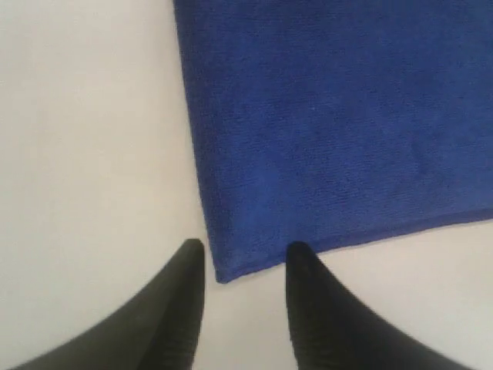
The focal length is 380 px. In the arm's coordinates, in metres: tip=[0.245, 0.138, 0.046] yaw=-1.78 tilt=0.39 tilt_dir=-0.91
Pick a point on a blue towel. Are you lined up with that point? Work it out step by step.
Blue towel: at (341, 113)
Where the gripper would land: (221, 243)
Error right in the picture: about 0.052 m
Error up in the picture: about 0.054 m
Picture right, in the arm's axes = (cos(yaw), sin(yaw)) = (cos(-1.78), sin(-1.78)) = (-0.208, -0.978)
Picture up, in the arm's axes = (-sin(yaw), cos(yaw)) = (0.978, -0.208)
Move = error right * picture right + error up * picture up = 0.052 * (-0.208, -0.978) + 0.054 * (0.978, -0.208) = (0.042, -0.062) m
New position = tip + move = (0.245, 0.138) + (0.042, -0.062) = (0.287, 0.076) m
Length of the move = sqrt(0.042^2 + (-0.062)^2) = 0.075 m
Lined up (within 0.02 m)? 0.075 >= 0.02, so no
